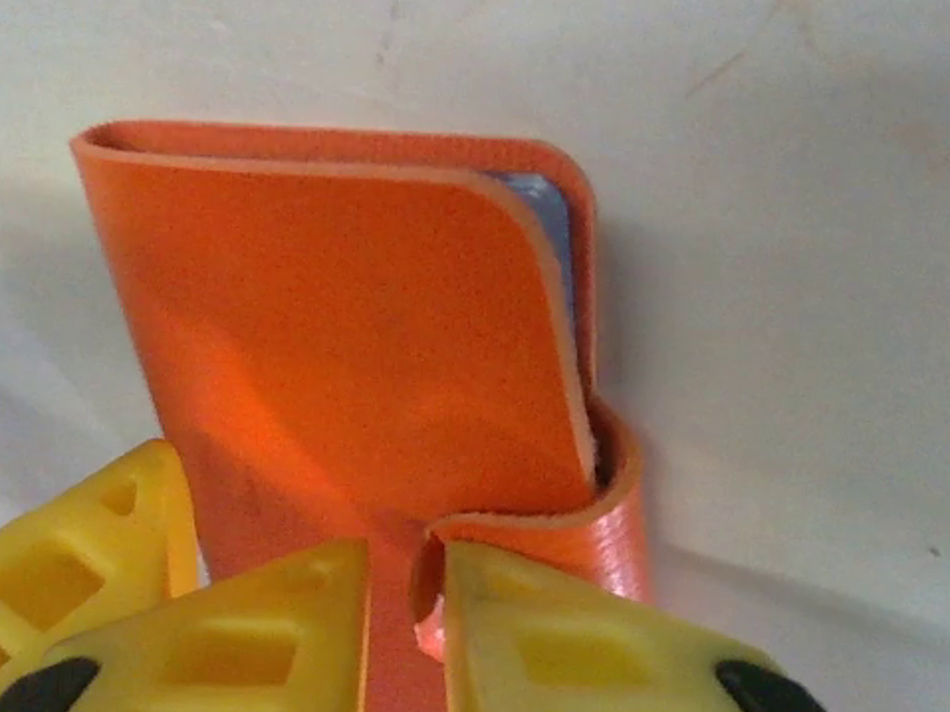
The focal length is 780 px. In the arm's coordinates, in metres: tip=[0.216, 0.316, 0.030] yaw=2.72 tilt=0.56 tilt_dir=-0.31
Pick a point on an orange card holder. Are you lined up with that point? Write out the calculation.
Orange card holder: at (344, 338)
Where the gripper would land: (439, 538)
Gap right in the picture ≈ -0.016 m
Gap up in the picture ≈ 0.025 m
Picture right, in the arm's axes = (cos(yaw), sin(yaw)) = (cos(2.72), sin(2.72)) = (-0.912, 0.409)
Picture up, in the arm's axes = (-sin(yaw), cos(yaw)) = (-0.409, -0.912)
Move = gap right × picture right + gap up × picture up = -0.016 × (-0.912, 0.409) + 0.025 × (-0.409, -0.912) = (0.004, -0.029) m
Goal = tip + move = (0.216, 0.316) + (0.004, -0.029) = (0.220, 0.287) m
Length of the move = √(0.004² + (-0.029)²) = 0.029 m
Lined up (within 0.02 m)? 0.029 ≥ 0.02, so no
